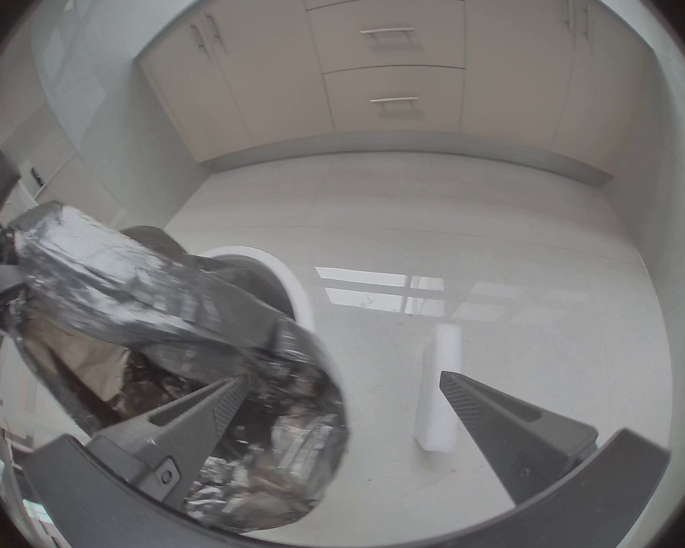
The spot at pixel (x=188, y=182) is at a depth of 83.9 centimeters.
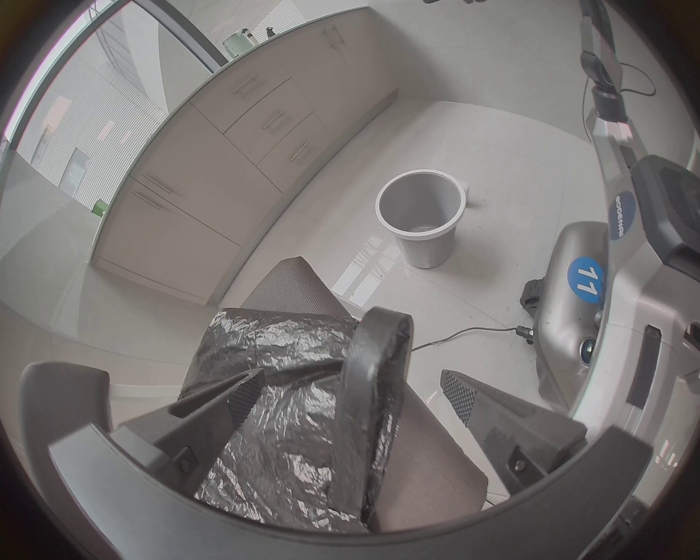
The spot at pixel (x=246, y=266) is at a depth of 104.5 centimeters.
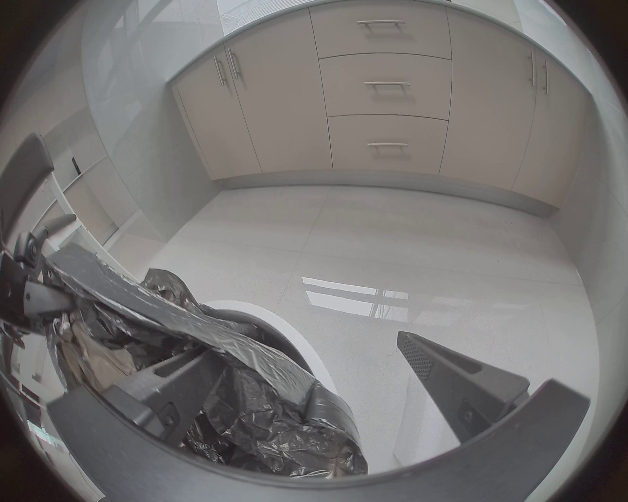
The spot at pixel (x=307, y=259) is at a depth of 51.9 centimeters.
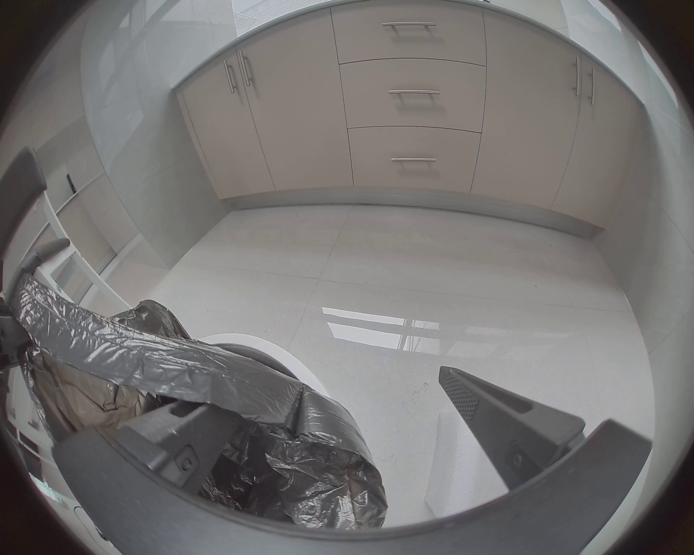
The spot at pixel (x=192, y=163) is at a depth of 67.5 centimeters.
